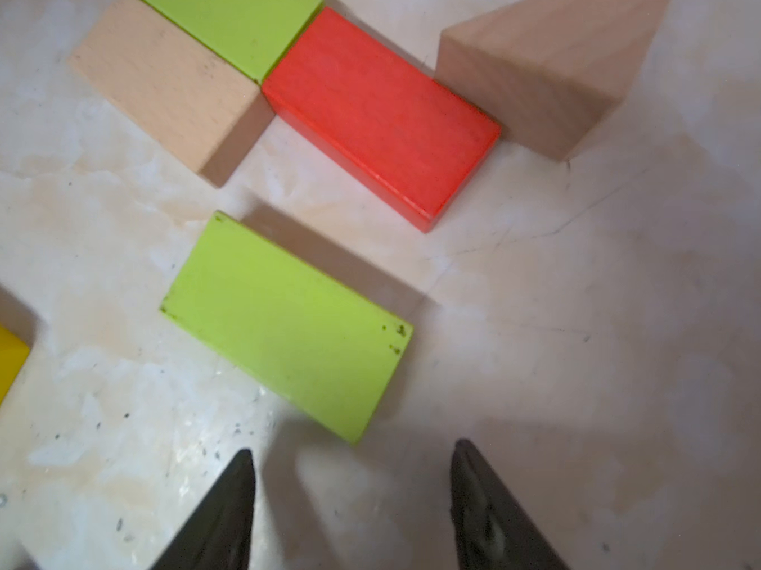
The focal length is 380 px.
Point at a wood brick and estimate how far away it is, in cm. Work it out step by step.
Pixel: (167, 81)
Endpoints: (92, 28), (251, 148)
Span in the image = sqrt((251 - 92)^2 + (148 - 28)^2) = 199 px
Physical span: about 6.1 cm
Distance from the camera = focal length * physical span / span in the image = 380 * 6.1 / 199 = 11.6 cm
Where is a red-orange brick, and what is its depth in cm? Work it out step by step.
Pixel: (382, 113)
Endpoints: (292, 46), (465, 182)
Span in the image = sqrt((465 - 292)^2 + (182 - 46)^2) = 220 px
Physical span: about 5.9 cm
Distance from the camera = focal length * physical span / span in the image = 380 * 5.9 / 220 = 10.2 cm
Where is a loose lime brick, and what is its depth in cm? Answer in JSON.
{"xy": [288, 325], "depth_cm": 9.5}
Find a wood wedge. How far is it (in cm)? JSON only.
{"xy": [548, 58], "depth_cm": 8.1}
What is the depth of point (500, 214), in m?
0.106
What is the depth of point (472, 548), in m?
0.087
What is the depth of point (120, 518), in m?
0.107
